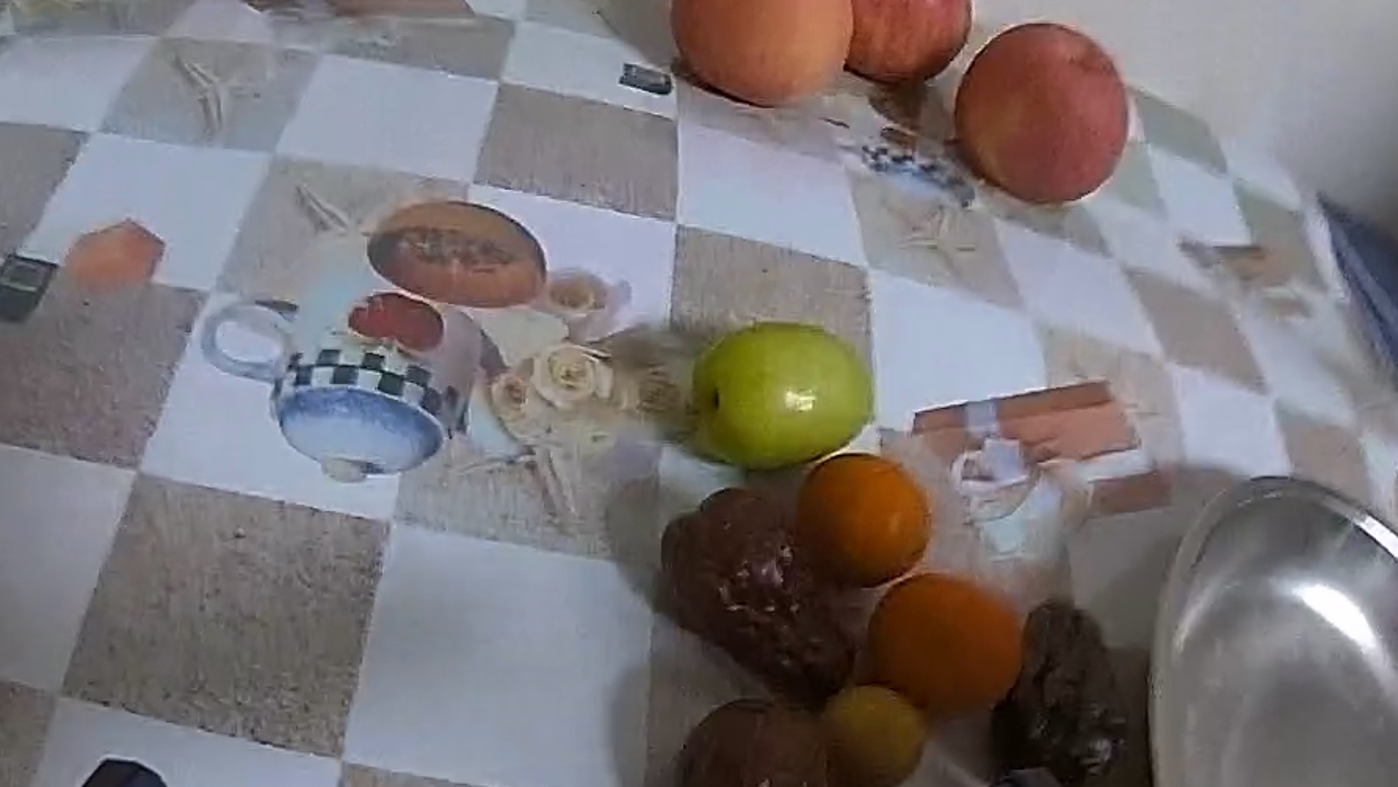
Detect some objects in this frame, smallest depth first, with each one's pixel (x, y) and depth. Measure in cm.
orange fruit: [947, 643], 21.0 cm
dark brown wrinkled fruit: [735, 574], 21.3 cm
orange fruit: [862, 519], 22.9 cm
green apple: [765, 395], 23.7 cm
red apple: [1041, 113], 33.4 cm

